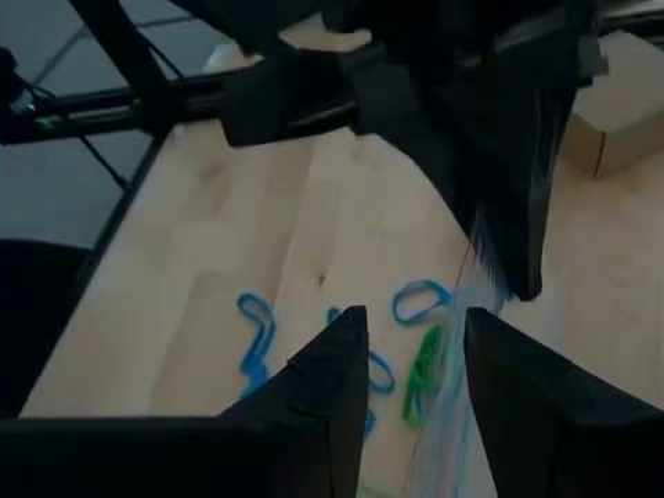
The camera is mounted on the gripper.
<question>Say which is nearer to the lens: the point at (x=197, y=280) or the point at (x=516, y=388). Tell me briefly.</question>
<answer>That's the point at (x=516, y=388).</answer>
<question>I'm checking: the point at (x=317, y=162) further than 40 centimeters from the camera?</question>
<answer>yes</answer>
<question>What is the range offset of the point at (x=209, y=199) behind the point at (x=542, y=400)? (in centimeters) A rough figure will do. Tell me briefly.</question>
<answer>The point at (x=209, y=199) is farther by 43 centimeters.</answer>
<question>Need the farther of the point at (x=399, y=378) and the point at (x=502, y=406) from the camera. Tell me briefly.</question>
<answer>The point at (x=399, y=378) is further.</answer>
<question>Please give distance of the point at (x=399, y=378) from the point at (x=502, y=406). (in centimeters) A rough figure will do. Tell me briefly.</question>
<answer>I'd say 25 centimeters.</answer>
